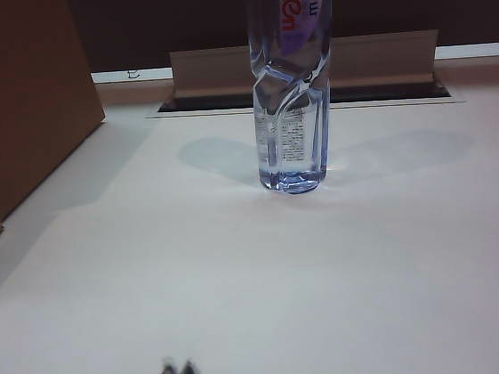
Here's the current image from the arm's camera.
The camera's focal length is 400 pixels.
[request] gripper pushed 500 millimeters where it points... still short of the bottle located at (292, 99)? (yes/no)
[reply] No.
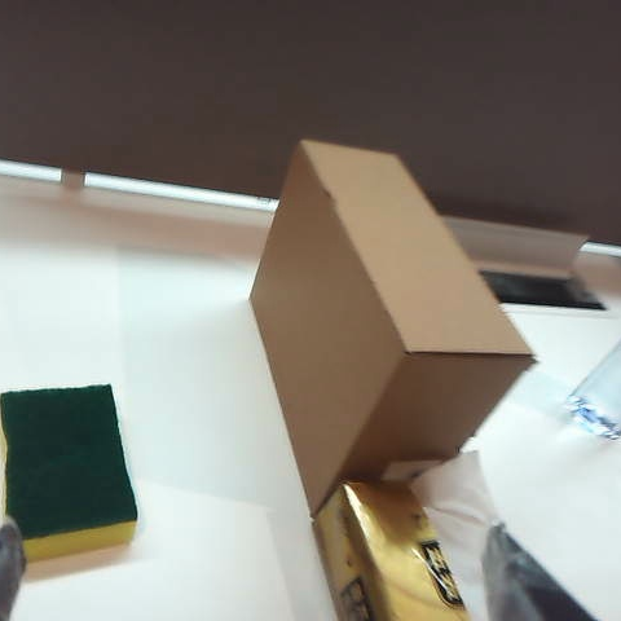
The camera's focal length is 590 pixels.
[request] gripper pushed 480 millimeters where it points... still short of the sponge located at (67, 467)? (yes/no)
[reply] No.
